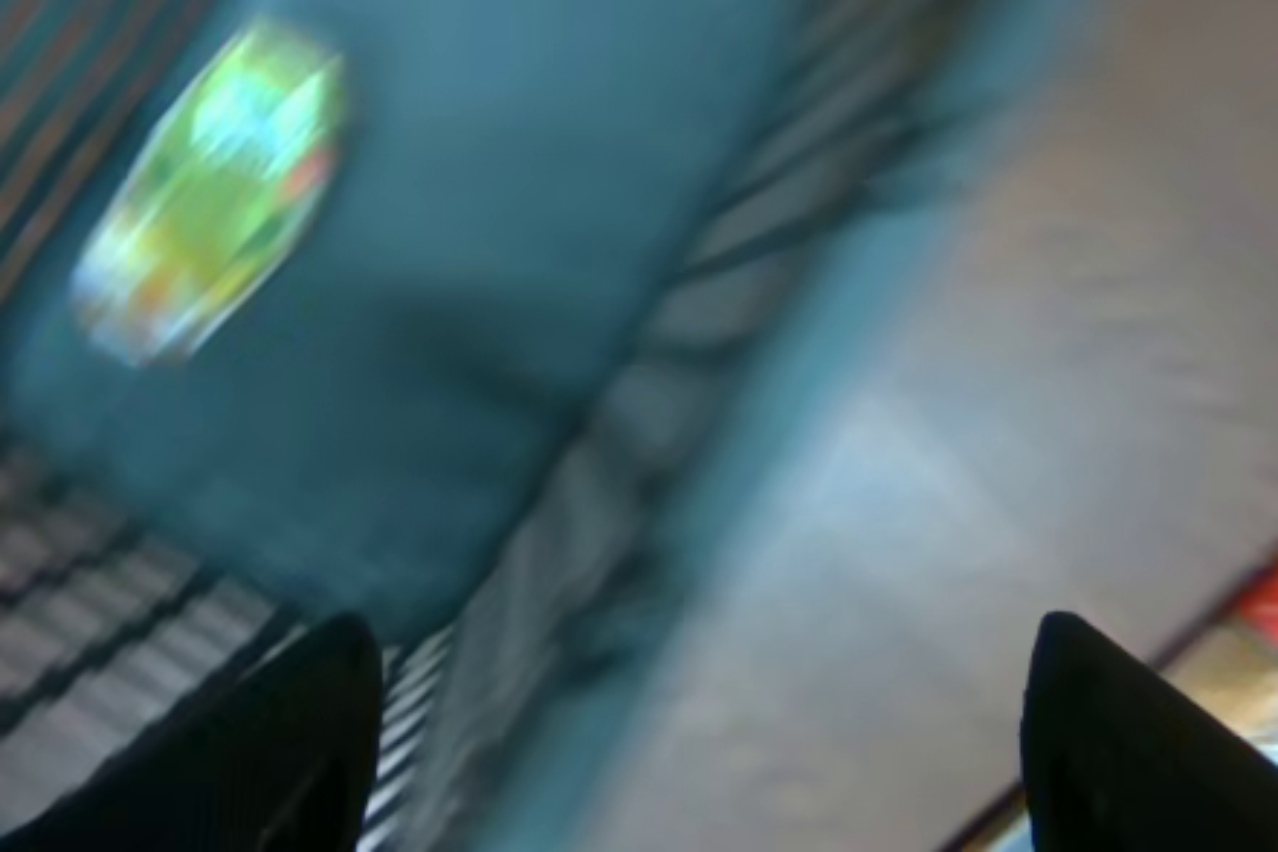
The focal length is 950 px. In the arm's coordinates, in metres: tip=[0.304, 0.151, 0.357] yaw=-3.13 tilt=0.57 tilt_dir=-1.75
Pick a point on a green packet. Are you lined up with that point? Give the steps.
Green packet: pixel (204, 224)
Going straight down, the gripper lands at: (592, 475)
Offset right in the picture ≈ -0.178 m
Offset up in the picture ≈ 0.113 m
Picture right, in the arm's axes = (cos(yaw), sin(yaw)) = (cos(-3.13), sin(-3.13)) = (-1.000, -0.012)
Picture up, in the arm's axes = (-sin(yaw), cos(yaw)) = (0.012, -1.000)
Move = offset right × picture right + offset up × picture up = -0.178 × (-1.000, -0.012) + 0.113 × (0.012, -1.000) = (0.179, -0.111) m
Goal = tip + move = (0.304, 0.151) + (0.179, -0.111) = (0.483, 0.040) m
Length of the move = √(0.179² + (-0.111)²) = 0.211 m
Lined up (within 0.02 m)? 0.211 ≥ 0.02, so no
